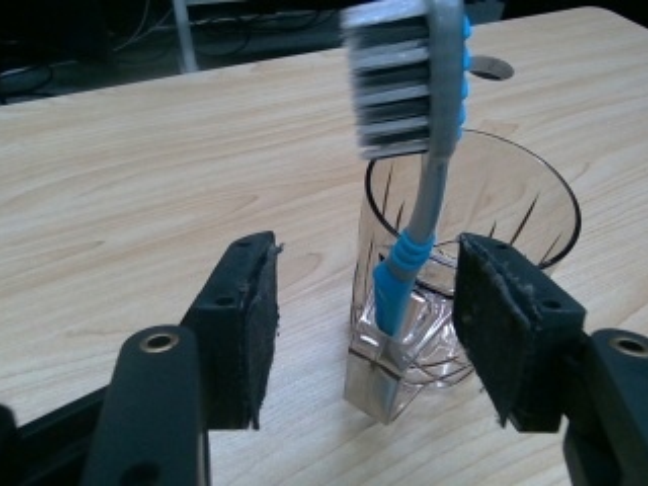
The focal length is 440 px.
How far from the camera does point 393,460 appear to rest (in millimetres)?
193

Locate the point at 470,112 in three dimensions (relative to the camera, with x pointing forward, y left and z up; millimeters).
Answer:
(382, -128, 114)

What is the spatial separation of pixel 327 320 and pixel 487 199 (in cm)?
10.2

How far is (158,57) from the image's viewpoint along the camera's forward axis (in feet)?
5.749

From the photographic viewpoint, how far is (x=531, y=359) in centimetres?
7.2

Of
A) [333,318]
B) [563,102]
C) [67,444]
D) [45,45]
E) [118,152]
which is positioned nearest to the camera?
[67,444]

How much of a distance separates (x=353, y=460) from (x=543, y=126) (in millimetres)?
320

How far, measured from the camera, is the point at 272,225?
0.281 m

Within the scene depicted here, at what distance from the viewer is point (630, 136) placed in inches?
14.69

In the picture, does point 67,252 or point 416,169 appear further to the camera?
point 67,252

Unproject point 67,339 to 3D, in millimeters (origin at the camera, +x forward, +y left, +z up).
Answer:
(221, 130, -49)

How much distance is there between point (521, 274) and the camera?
8.3 cm

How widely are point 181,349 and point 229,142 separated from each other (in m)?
0.289

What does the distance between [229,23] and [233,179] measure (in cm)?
196.1

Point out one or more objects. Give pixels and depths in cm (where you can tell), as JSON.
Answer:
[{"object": "toothbrush", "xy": [430, 197]}, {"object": "glass", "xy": [503, 211]}, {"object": "table", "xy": [98, 183], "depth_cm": 29.7}]

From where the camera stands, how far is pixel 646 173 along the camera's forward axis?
34.1 centimetres

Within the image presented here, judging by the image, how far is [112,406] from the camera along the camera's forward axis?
54 mm

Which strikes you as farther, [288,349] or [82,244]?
[82,244]
